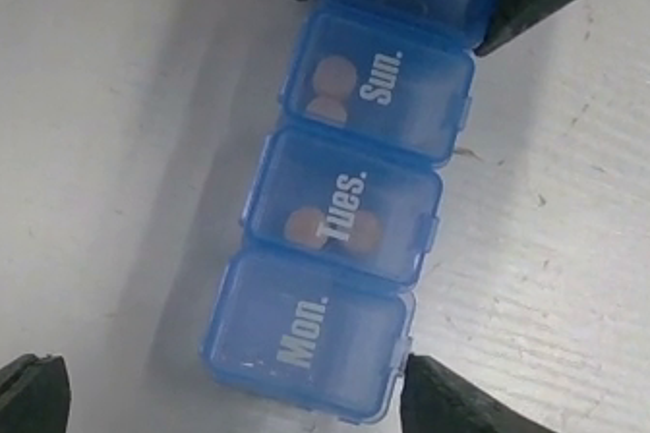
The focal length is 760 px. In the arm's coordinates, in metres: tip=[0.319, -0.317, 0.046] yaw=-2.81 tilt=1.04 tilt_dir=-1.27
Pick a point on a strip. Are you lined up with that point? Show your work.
Strip: pixel (354, 200)
Spot straight below the gripper: (228, 375)
Gap right in the picture ≈ 0.026 m
Gap up in the picture ≈ 0.036 m
Picture right, in the arm's axes = (cos(yaw), sin(yaw)) = (cos(-2.81), sin(-2.81)) = (-0.946, -0.326)
Picture up, in the arm's axes = (-sin(yaw), cos(yaw)) = (0.326, -0.946)
Move = gap right * picture right + gap up * picture up = 0.026 * (-0.946, -0.326) + 0.036 * (0.326, -0.946) = (-0.013, -0.043) m
Target = tip + move = (0.319, -0.317) + (-0.013, -0.043) = (0.306, -0.360) m
Distance to move = sqrt((-0.013)^2 + (-0.043)^2) = 0.045 m
Lined up (within 0.02 m)? 0.045 >= 0.02, so no
